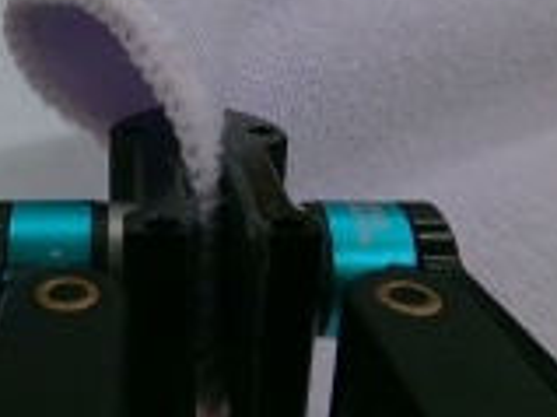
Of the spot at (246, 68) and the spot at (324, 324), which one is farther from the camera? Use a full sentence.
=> As for the spot at (324, 324) and the spot at (246, 68), the farther away is the spot at (246, 68).
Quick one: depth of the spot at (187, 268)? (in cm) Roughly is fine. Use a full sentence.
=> The spot at (187, 268) lies at roughly 8 cm from the camera.
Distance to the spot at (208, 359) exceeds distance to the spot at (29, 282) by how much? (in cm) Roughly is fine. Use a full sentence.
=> Relative to the camera, the spot at (208, 359) is deeper than the spot at (29, 282) by 2 cm.
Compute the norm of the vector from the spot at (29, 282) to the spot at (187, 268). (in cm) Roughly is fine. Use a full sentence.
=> As the crow flies, the spot at (29, 282) to the spot at (187, 268) is 2 cm.
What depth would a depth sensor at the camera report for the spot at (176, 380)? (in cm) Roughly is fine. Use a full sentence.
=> The spot at (176, 380) has a depth from the camera of 9 cm.
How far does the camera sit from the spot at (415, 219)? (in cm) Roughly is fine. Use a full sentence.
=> The range from the camera to the spot at (415, 219) is 9 cm.
